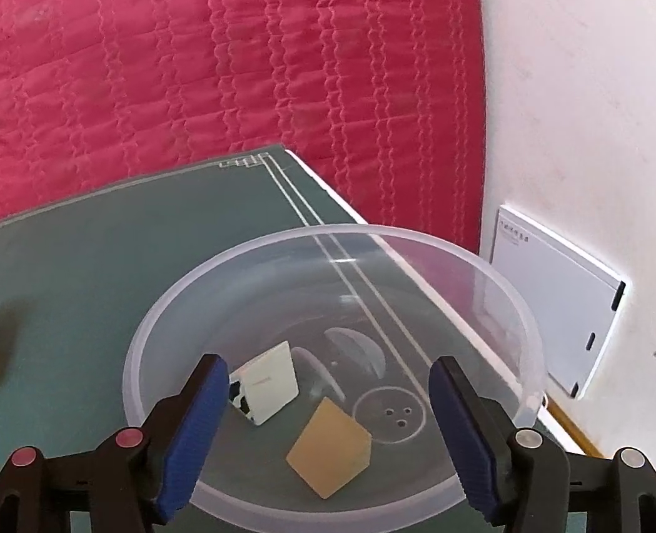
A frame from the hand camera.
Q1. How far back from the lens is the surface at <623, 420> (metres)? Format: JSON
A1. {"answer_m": 0.591}

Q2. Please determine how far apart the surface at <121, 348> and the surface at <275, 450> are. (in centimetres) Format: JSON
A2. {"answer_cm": 14.3}

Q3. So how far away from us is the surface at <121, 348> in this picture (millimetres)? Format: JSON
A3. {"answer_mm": 242}

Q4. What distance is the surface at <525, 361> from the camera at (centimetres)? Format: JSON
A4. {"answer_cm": 17.0}

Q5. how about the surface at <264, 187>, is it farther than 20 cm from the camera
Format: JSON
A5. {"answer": true}

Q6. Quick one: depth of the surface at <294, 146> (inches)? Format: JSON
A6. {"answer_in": 28.2}

